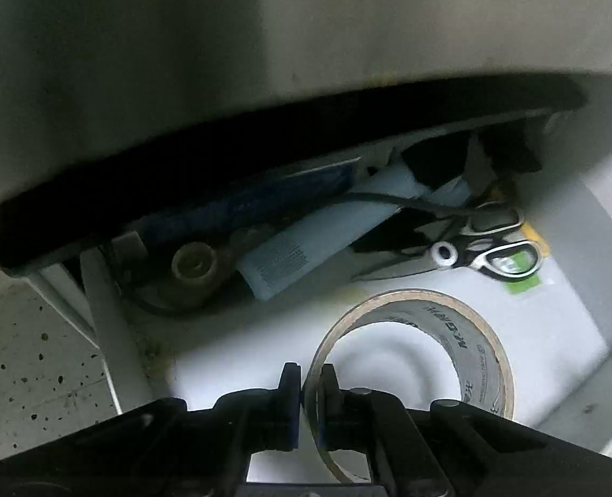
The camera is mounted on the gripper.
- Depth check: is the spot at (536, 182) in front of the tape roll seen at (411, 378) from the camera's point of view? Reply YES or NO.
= NO
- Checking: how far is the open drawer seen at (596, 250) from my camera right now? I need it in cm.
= 29.9
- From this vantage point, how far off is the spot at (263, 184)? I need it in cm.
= 20.1
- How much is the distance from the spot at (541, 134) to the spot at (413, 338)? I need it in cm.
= 23.0
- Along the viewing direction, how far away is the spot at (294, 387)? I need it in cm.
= 11.2
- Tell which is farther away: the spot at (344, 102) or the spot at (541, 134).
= spot at (541, 134)
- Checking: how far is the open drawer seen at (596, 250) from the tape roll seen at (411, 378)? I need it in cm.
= 21.6
